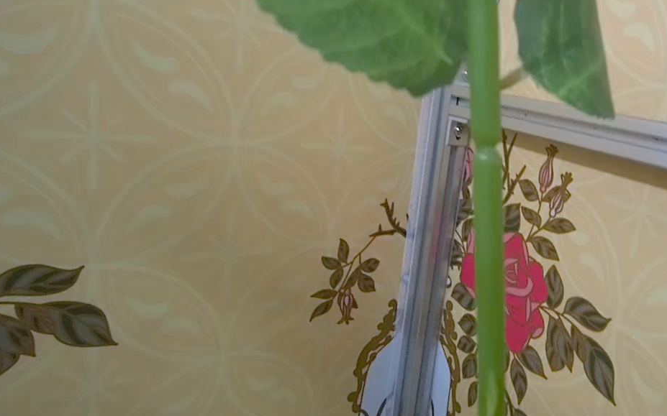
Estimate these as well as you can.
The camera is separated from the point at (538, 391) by 436 millimeters.
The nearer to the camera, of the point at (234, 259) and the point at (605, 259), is the point at (605, 259).
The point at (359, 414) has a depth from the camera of 601 millimeters.
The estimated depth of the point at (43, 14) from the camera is 382 millimeters.
